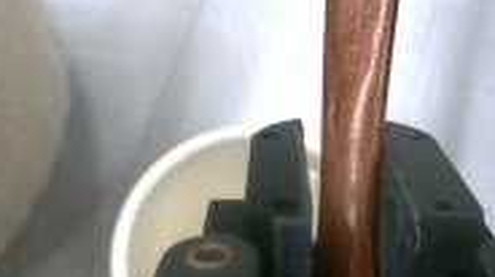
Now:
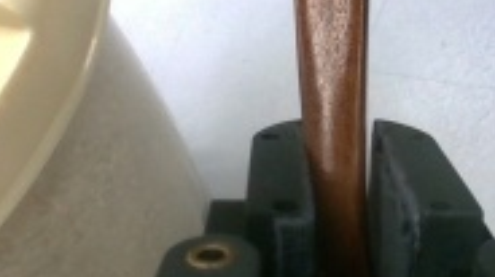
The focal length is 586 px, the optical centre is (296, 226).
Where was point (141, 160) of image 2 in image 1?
out of view
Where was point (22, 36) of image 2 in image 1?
out of view
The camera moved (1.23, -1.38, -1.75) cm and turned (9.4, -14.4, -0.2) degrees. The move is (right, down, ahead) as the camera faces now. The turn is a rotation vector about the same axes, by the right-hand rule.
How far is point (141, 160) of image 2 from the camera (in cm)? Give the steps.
In image 1: out of view, so can't triangulate
Depth by eye ≈ 18.1 cm
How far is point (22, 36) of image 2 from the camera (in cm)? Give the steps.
In image 1: out of view, so can't triangulate
Depth by eye ≈ 11.9 cm
